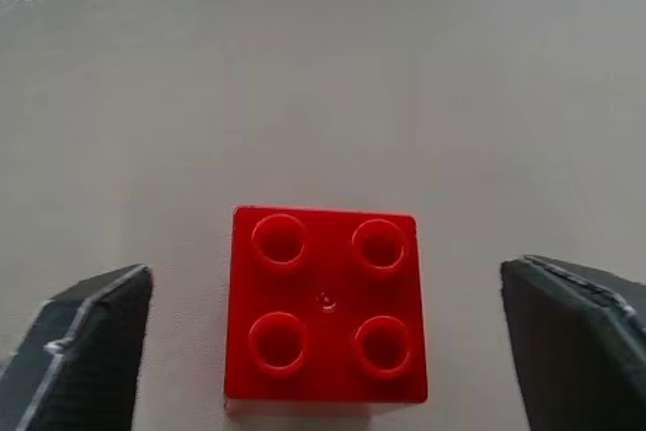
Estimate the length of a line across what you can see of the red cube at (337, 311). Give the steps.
True size: about 3.3 cm
Opposite edges: (228, 309), (420, 313)
Size in the image = sqrt((420 - 228)^2 + (313 - 309)^2) = 192 px
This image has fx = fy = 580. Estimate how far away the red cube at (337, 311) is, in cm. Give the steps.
Depth = focal length * true size / size in the image = 580 * 3.3 / 192 = 10.0 cm
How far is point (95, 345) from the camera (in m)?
0.074
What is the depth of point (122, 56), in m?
0.150
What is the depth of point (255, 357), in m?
0.092
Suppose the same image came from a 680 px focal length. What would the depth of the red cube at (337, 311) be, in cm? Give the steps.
Depth = focal length * true size / size in the image = 680 * 3.3 / 192 = 11.7 cm
